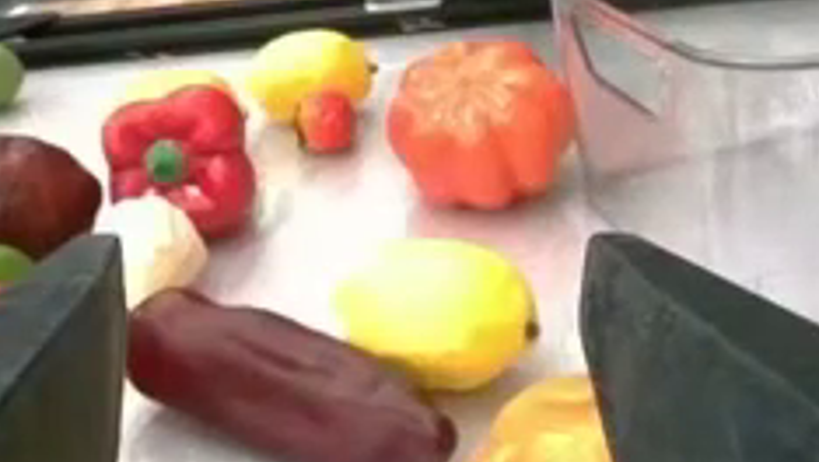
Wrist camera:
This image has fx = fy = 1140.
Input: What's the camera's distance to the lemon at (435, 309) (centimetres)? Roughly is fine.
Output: 38 cm, roughly.
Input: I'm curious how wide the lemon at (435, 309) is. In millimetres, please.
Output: 59 mm
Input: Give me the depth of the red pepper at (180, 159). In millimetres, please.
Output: About 493 mm from the camera.
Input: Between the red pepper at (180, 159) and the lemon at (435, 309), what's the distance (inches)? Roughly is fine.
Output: Looks like 6 in.
